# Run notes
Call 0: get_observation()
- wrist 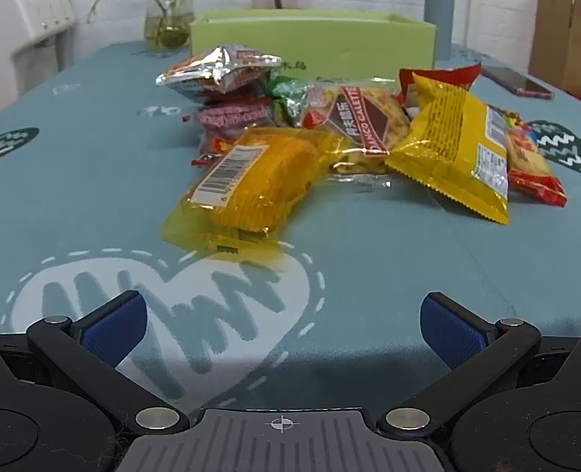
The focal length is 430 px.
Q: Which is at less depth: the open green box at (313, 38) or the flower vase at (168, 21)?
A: open green box
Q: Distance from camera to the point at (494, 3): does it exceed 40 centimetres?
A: yes
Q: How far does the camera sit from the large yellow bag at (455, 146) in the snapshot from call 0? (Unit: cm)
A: 26.3
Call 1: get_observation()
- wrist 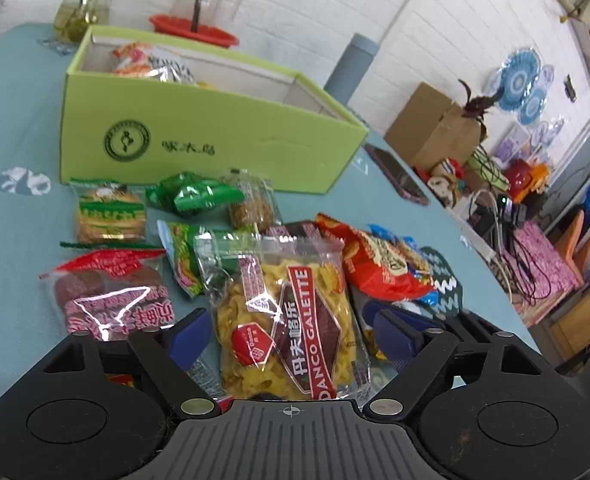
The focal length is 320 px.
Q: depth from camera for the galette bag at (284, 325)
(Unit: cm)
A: 16.6
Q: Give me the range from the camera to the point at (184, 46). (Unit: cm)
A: 29.6
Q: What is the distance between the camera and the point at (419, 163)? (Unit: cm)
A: 91.6
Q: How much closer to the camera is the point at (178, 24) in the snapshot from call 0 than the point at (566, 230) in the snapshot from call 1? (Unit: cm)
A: 136.6
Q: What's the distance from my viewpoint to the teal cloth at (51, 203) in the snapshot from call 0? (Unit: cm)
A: 27.4
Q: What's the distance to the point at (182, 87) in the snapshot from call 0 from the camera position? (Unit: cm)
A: 32.3
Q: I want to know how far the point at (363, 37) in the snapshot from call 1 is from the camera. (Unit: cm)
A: 51.8
